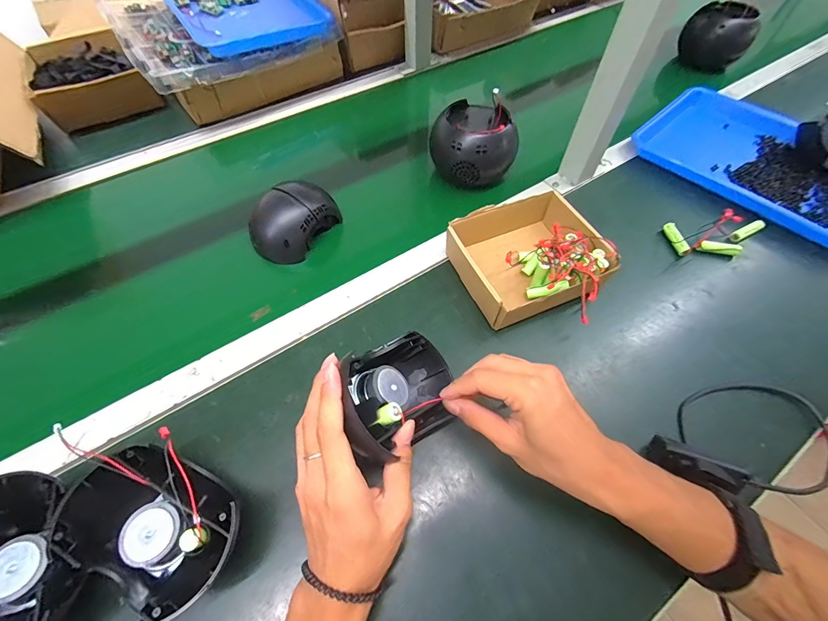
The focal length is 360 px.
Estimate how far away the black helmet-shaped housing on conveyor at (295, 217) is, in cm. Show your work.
Edge pixels: (322, 188), (257, 254)
True size ≈ 12.6 cm
Size in pixels = √((322 - 257)² + (254 - 188)²) = 93 px
Distance = focal length · true size / size in pixels = 360 · 12.6 / 93 = 48.8 cm
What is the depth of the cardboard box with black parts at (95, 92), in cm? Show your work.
Edge pixels: (31, 100), (140, 73)
True size ≈ 21.3 cm
Size in pixels = √((140 - 31)² + (100 - 73)²) = 112 px
Distance = focal length · true size / size in pixels = 360 · 21.3 / 112 = 68.5 cm
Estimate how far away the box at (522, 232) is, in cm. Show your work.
Edge pixels: (461, 281), (593, 226)
True size ≈ 17.8 cm
Size in pixels = √((593 - 461)² + (281 - 226)²) = 143 px
Distance = focal length · true size / size in pixels = 360 · 17.8 / 143 = 44.8 cm
